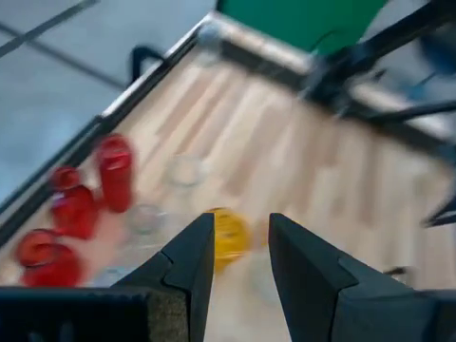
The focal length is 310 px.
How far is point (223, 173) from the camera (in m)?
0.600
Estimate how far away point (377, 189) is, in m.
0.665
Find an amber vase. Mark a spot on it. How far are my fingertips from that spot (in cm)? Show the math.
Where the fingertips would meet: pixel (246, 227), depth: about 11.0 cm
Amber vase: pixel (230, 234), depth: about 37.3 cm
Forward = object depth - fingertip depth = 37.3 - 11.0 = 26.3 cm
Right of the fingertips: about 0.5 cm
Down from the fingertips: about 5.4 cm
Distance = sqrt(forward^2 + right^2 + down^2) = sqrt(26.3^2 + 0.5^2 + 5.4^2) = 26.9 cm
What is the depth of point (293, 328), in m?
0.083
